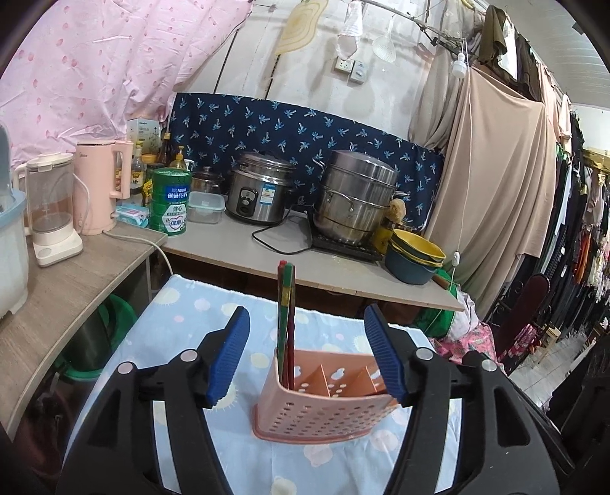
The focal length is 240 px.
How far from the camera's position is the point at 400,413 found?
318 millimetres

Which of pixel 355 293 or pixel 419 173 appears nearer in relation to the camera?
pixel 355 293

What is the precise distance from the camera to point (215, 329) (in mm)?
394

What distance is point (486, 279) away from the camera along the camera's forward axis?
1053 millimetres

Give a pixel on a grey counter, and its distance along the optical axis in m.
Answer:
(267, 255), 0.702 m

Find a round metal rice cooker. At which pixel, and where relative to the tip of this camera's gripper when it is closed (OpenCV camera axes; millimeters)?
(259, 188), offset (-166, -246, 693)

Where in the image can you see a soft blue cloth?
(198,324)

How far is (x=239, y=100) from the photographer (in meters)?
0.927

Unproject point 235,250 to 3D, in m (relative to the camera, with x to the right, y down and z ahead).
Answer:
(-0.206, 0.010, 0.672)

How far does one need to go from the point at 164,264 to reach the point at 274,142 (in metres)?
0.725

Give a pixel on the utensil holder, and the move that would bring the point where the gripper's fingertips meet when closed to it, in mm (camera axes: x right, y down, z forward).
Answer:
(324, 400), offset (19, 114, 61)

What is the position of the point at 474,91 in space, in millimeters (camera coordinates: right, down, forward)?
(896, -829, 790)

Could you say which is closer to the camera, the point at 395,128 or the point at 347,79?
the point at 347,79

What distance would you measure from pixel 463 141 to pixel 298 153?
2.794 feet

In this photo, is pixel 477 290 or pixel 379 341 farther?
pixel 477 290

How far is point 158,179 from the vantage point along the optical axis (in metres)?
0.543

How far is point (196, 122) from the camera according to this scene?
959 millimetres

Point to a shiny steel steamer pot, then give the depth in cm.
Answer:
[357, 196], 77.4 cm

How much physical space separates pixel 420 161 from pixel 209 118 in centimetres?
108.0

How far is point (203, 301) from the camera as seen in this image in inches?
17.68

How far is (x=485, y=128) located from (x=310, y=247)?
1.123 meters

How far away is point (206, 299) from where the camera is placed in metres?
0.459
